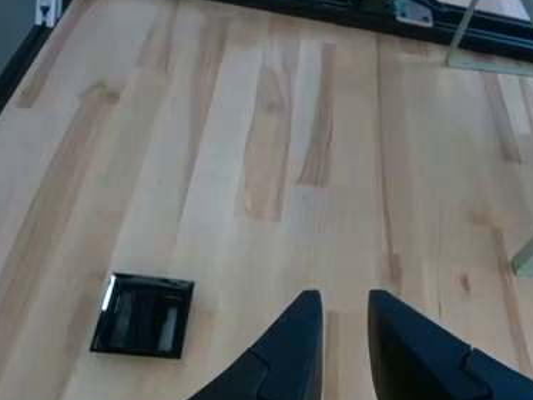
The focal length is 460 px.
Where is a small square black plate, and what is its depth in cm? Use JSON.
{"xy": [140, 329], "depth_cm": 33.5}
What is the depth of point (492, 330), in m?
0.397
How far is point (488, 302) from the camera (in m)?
0.411
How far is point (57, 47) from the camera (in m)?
0.494
